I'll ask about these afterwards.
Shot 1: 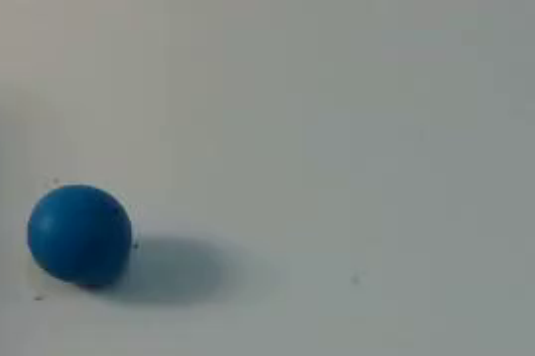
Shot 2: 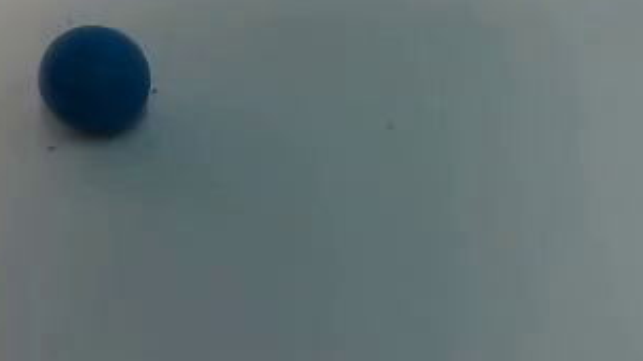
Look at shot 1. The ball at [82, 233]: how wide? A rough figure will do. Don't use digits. four centimetres
